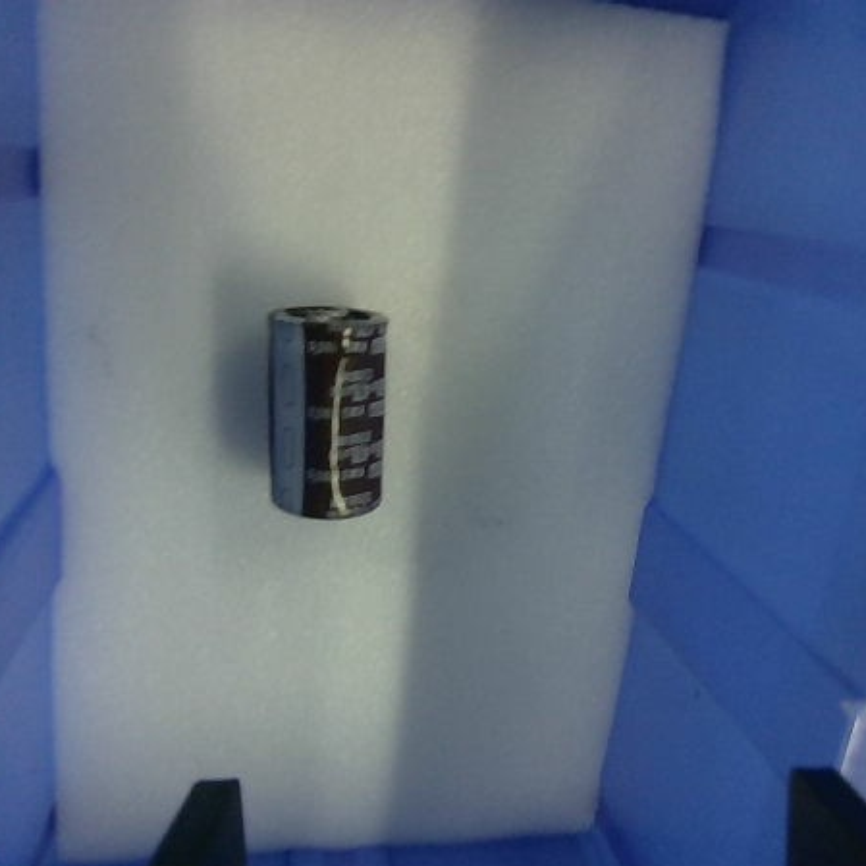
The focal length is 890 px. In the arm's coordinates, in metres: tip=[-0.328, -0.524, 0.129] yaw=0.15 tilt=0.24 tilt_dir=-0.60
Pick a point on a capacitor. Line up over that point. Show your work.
Capacitor: pixel (328, 348)
Going straight down, the gripper lands at: (410, 551)
Gap right in the picture ≈ -0.024 m
Gap up in the picture ≈ 0.069 m
Picture right, in the arm's axes = (cos(yaw), sin(yaw)) = (cos(0.15), sin(0.15)) = (0.989, 0.149)
Picture up, in the arm's axes = (-sin(yaw), cos(yaw)) = (-0.149, 0.989)
Move = gap right · picture right + gap up · picture up = -0.024 · (0.989, 0.149) + 0.069 · (-0.149, 0.989) = (-0.034, 0.065) m
Target = tip + move = (-0.328, -0.524) + (-0.034, 0.065) = (-0.362, -0.459) m
Distance to move = √((-0.034)² + 0.065²) = 0.073 m
Lined up before moving (within 0.02 m)? 0.073 ≥ 0.02, so no
